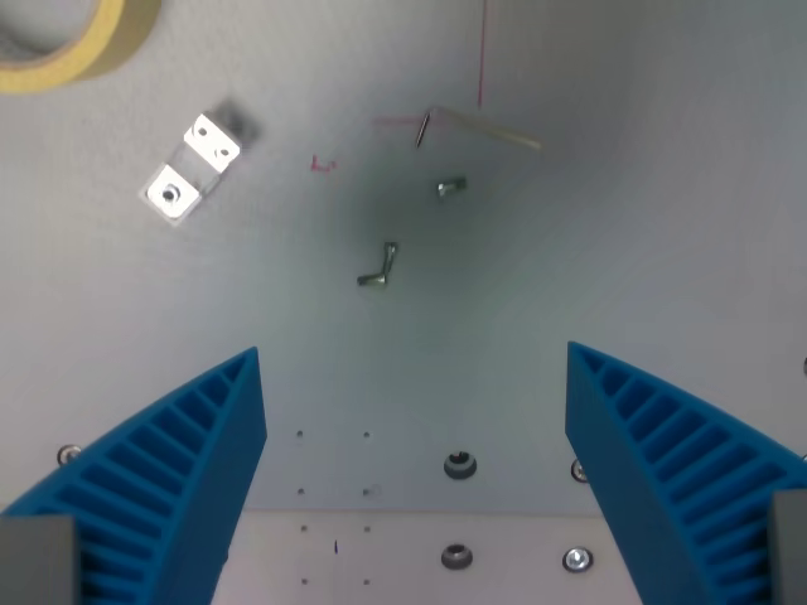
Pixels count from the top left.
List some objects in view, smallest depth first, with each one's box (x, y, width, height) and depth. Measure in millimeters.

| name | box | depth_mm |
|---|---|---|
| yellow tape roll | [0, 0, 161, 93] | 300 |
| small metal pin | [357, 242, 40, 44] | 375 |
| small metal screw | [57, 445, 25, 21] | 407 |
| small metal screw | [571, 459, 18, 24] | 417 |
| small metal screw | [562, 547, 32, 26] | 437 |

